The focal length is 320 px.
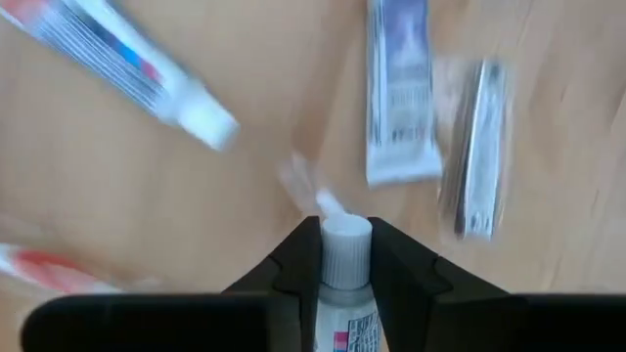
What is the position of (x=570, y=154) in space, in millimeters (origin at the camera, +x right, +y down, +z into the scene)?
(129, -13, 158)

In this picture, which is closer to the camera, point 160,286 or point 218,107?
point 218,107

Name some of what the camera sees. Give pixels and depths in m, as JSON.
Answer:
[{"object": "white cap", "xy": [346, 240], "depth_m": 0.090}]

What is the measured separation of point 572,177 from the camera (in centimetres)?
16.0

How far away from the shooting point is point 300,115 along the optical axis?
0.466ft

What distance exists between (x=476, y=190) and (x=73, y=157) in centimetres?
17.7

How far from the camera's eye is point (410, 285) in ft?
0.22

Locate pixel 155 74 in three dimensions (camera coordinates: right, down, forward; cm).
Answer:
(-5.9, -3.8, 11.5)

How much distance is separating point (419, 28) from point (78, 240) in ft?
0.56

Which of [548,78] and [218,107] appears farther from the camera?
[548,78]

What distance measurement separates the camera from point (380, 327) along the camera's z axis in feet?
0.33

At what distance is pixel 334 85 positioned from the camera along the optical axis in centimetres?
14.2

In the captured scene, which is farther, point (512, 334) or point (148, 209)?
point (148, 209)

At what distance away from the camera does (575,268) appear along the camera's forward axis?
0.551ft

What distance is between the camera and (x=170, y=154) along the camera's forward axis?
13.9 cm

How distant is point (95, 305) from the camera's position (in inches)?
1.38

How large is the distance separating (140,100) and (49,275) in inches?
3.29

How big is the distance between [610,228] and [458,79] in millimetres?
118
